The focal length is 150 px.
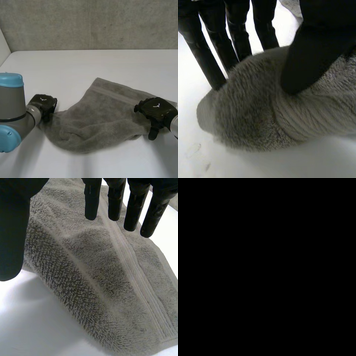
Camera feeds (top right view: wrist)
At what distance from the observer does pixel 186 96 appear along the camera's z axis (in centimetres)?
22.7

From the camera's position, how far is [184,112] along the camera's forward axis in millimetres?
202

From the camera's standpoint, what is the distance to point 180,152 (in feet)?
0.525

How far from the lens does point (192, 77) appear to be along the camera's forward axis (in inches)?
10.25

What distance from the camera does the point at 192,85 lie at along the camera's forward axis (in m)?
0.242

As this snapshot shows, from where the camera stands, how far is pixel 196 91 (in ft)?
0.743

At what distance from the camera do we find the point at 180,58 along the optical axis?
1.113 ft
